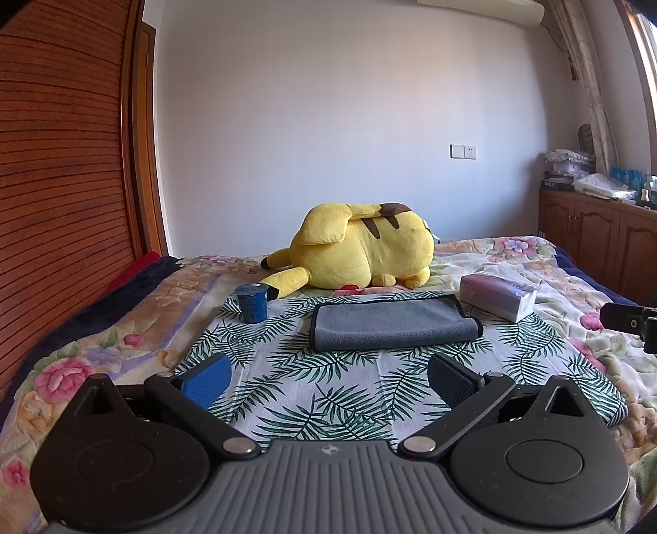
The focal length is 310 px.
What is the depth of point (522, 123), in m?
1.41
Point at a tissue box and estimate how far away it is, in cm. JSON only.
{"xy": [507, 299], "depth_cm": 49.5}
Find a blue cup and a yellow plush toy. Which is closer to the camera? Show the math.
Blue cup: at (251, 295), depth ≈ 53.8 cm
Yellow plush toy: at (343, 245), depth ≈ 71.7 cm
Depths: 53.8 < 71.7
Answer: blue cup
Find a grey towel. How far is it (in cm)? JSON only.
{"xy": [398, 316], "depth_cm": 54.0}
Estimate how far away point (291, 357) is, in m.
0.45
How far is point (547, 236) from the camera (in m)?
1.51
